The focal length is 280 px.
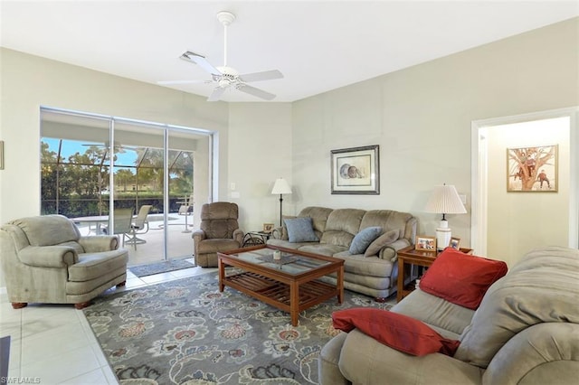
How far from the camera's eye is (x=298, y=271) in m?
2.83

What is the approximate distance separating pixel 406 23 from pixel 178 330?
3.73 m

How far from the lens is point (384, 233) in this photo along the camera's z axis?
3.62 m

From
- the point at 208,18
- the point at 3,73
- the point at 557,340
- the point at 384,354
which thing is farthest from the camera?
the point at 3,73

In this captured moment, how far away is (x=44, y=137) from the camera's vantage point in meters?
3.87

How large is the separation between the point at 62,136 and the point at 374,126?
15.2ft

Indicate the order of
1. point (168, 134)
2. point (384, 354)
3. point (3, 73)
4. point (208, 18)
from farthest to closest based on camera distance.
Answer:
point (168, 134)
point (3, 73)
point (208, 18)
point (384, 354)

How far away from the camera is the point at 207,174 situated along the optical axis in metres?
5.52

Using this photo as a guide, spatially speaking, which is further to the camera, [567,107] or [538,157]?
[538,157]

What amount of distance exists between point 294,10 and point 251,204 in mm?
3610

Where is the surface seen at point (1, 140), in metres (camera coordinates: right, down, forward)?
(-3.49, -0.63, 3.36)

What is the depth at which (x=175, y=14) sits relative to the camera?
269 centimetres

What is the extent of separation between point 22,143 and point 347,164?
4.54m

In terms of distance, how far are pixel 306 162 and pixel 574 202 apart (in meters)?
3.70

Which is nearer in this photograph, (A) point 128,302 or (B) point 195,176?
(A) point 128,302

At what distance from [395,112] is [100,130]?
4.54m

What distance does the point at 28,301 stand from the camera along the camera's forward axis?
9.76 ft

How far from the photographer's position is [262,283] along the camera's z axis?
3.29 m

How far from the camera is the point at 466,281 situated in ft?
6.70

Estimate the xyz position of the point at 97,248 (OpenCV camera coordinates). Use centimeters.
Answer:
(-249, 72, 359)

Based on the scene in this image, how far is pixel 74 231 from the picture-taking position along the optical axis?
3611 millimetres

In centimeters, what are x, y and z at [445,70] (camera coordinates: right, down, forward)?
(202, -158, 360)

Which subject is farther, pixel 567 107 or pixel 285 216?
pixel 285 216
